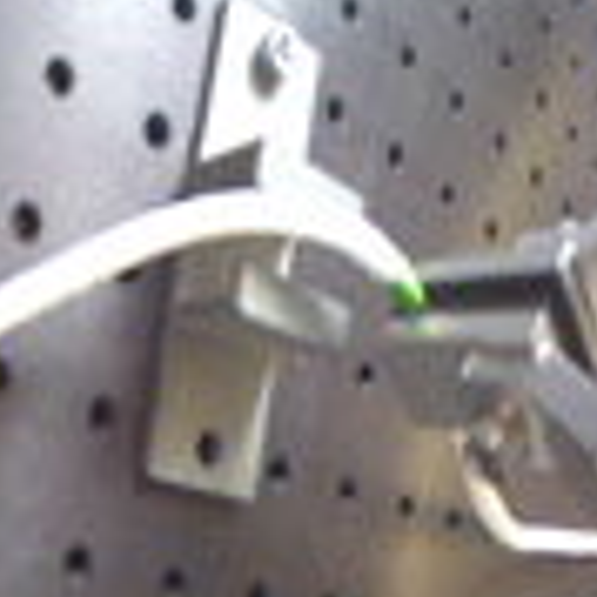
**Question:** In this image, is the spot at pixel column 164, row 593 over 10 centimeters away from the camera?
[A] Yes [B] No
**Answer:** [A]

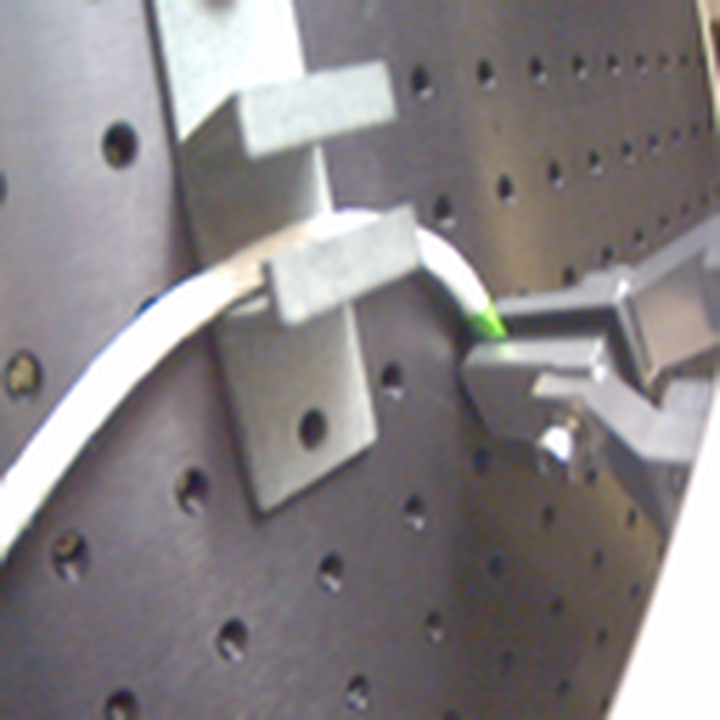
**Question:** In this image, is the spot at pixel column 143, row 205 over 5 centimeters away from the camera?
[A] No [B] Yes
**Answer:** [B]

